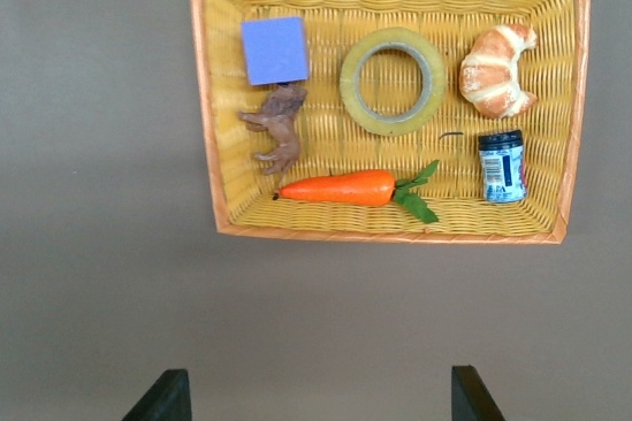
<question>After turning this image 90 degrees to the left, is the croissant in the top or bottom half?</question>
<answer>Top</answer>
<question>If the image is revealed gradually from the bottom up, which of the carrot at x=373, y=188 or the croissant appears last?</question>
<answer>The croissant</answer>
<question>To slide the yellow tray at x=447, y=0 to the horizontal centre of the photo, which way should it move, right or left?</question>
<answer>Left</answer>
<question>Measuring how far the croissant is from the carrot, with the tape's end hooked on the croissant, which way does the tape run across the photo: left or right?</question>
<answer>Left</answer>
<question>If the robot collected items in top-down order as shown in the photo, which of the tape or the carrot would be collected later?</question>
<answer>The carrot</answer>
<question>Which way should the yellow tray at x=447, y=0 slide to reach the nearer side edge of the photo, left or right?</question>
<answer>Right</answer>
